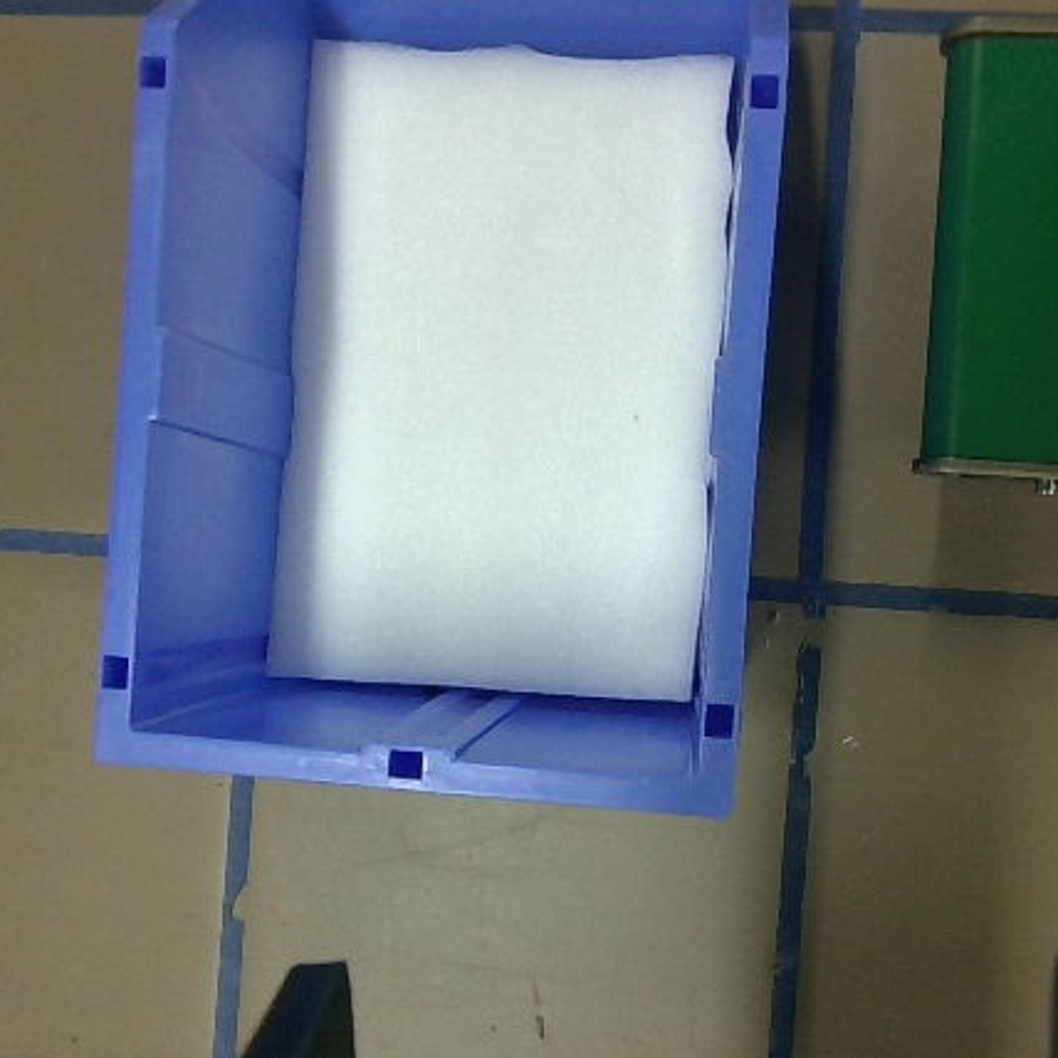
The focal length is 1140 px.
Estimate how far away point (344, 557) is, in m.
0.462
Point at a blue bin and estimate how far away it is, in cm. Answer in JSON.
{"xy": [189, 698], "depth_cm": 39.9}
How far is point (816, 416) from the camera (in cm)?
47.9
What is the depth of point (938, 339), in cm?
41.0
